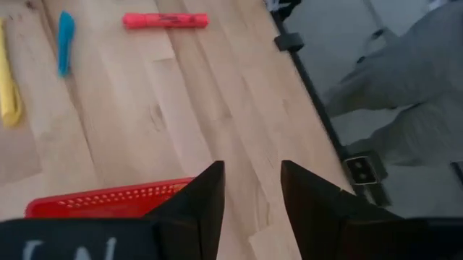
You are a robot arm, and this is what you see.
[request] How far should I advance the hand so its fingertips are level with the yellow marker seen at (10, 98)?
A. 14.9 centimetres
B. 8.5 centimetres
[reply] A
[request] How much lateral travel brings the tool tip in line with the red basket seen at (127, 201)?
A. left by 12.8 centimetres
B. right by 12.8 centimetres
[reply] A
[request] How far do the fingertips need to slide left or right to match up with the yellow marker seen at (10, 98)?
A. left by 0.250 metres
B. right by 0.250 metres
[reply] A
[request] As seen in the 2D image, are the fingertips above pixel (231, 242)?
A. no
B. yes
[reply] B
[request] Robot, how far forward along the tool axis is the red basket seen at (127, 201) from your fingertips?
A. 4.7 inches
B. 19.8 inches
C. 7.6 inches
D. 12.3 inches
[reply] A
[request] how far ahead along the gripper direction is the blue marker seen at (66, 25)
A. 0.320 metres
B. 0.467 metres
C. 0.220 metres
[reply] C
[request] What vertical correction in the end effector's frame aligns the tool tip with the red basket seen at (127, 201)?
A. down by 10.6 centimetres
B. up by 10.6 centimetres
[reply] A
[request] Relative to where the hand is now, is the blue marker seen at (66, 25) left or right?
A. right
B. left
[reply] B
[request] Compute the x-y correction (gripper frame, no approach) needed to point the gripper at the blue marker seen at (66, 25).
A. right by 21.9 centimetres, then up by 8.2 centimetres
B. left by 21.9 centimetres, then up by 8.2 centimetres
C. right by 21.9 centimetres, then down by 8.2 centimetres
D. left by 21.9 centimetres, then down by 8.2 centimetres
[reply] B
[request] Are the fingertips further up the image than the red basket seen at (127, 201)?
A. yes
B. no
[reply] A
